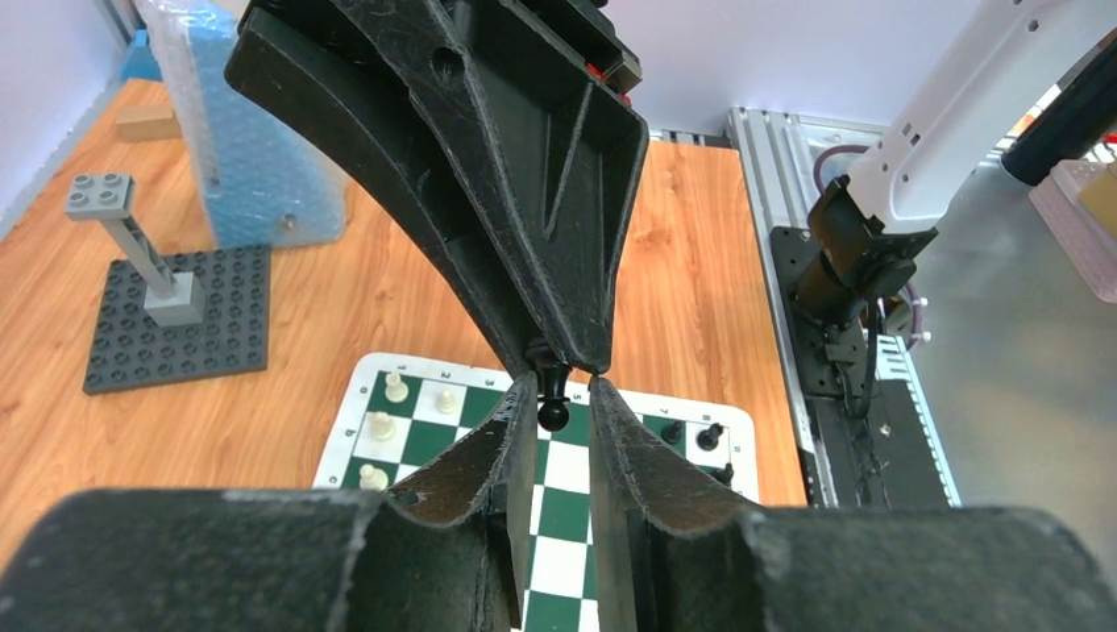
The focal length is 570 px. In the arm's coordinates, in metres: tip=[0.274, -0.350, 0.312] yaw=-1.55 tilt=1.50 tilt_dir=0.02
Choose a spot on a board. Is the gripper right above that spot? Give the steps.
Board: pixel (560, 599)
Spot straight below the gripper: (563, 388)
Offset right in the picture ≈ 0.018 m
Offset up in the picture ≈ -0.004 m
Picture right, in the arm's axes = (cos(yaw), sin(yaw)) = (cos(-1.55), sin(-1.55)) = (0.021, -1.000)
Picture up, in the arm's axes = (-sin(yaw), cos(yaw)) = (1.000, 0.021)
Move = offset right × picture right + offset up × picture up = 0.018 × (0.021, -1.000) + (-0.004) × (1.000, 0.021) = (-0.004, -0.018) m
New position = tip + move = (0.274, -0.350) + (-0.004, -0.018) = (0.270, -0.368) m
Length of the move = √((-0.004)² + (-0.018)²) = 0.018 m
Lined up (within 0.02 m)? 0.018 < 0.02, so yes
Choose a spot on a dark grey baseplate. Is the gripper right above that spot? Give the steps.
Dark grey baseplate: pixel (145, 354)
Spot straight below the gripper: (563, 388)
Offset right in the picture ≈ -0.316 m
Offset up in the picture ≈ 0.160 m
Picture right, in the arm's axes = (cos(yaw), sin(yaw)) = (cos(-1.55), sin(-1.55)) = (0.021, -1.000)
Picture up, in the arm's axes = (-sin(yaw), cos(yaw)) = (1.000, 0.021)
Move = offset right × picture right + offset up × picture up = -0.316 × (0.021, -1.000) + 0.160 × (1.000, 0.021) = (0.153, 0.319) m
New position = tip + move = (0.274, -0.350) + (0.153, 0.319) = (0.427, -0.031) m
Length of the move = √(0.153² + 0.319²) = 0.354 m
Lined up (within 0.02 m)? 0.354 ≥ 0.02, so no
